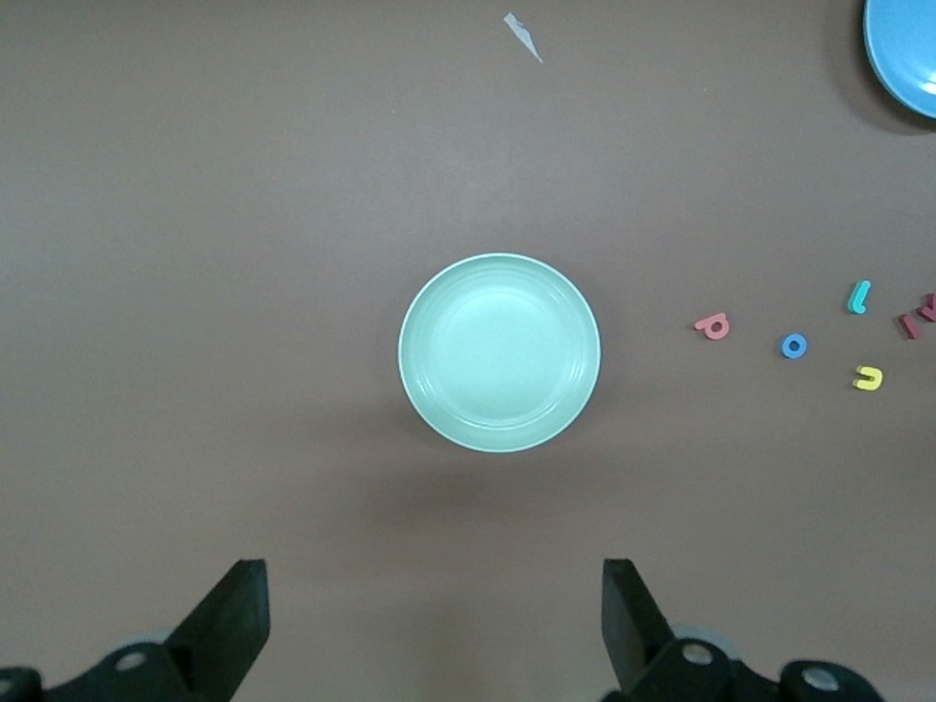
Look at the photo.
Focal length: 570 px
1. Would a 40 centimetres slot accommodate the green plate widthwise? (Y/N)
Y
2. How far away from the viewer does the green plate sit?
57.5 centimetres
